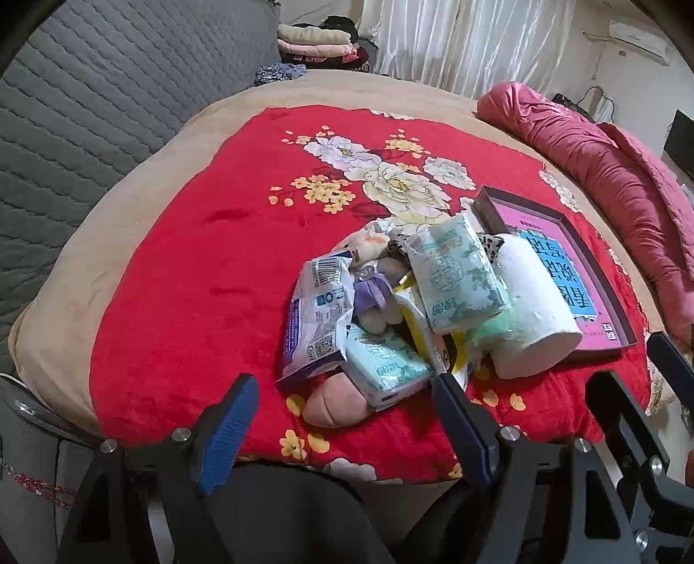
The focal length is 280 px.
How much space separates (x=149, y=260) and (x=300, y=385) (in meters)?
0.215

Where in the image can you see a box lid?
(595,263)

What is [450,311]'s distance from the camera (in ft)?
0.569

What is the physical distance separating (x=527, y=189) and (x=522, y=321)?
0.521m

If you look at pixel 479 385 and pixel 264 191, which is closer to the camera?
pixel 479 385

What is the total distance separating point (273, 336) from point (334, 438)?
0.325 ft

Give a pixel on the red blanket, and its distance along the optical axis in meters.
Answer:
[179, 277], 0.248 meters

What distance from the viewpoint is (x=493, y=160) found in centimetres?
59.7

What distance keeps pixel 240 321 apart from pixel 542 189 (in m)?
0.743

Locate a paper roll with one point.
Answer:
(539,313)

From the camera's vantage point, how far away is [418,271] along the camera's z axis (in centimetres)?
19.7

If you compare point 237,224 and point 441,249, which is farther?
point 237,224

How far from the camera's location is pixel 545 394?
21.4cm

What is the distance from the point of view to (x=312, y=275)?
22.0 cm

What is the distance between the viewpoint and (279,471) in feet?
0.573

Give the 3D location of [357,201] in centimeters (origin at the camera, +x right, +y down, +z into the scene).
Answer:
(1.5, -11.2, 37.7)

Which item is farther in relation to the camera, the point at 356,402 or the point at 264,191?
the point at 264,191

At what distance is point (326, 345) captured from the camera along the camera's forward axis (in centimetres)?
17.6

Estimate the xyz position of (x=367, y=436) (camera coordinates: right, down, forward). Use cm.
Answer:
(1.6, 11.8, 19.0)

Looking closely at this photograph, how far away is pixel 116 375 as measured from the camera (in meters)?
0.172
